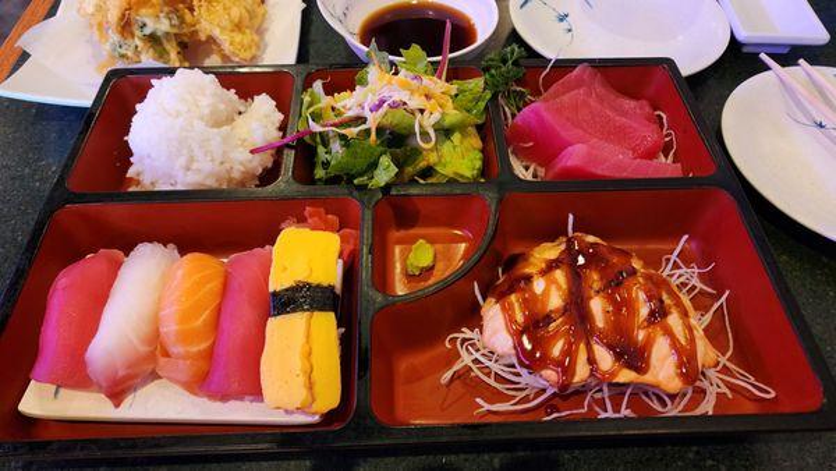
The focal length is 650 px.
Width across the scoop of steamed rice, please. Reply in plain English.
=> The scoop of steamed rice: about 3.0 in.
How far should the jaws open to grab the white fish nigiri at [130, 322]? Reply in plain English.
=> Something like 1.0 in.
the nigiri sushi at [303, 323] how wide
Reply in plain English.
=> 1.1 in
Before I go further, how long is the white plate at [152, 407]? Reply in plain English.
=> Roughly 4.8 in.
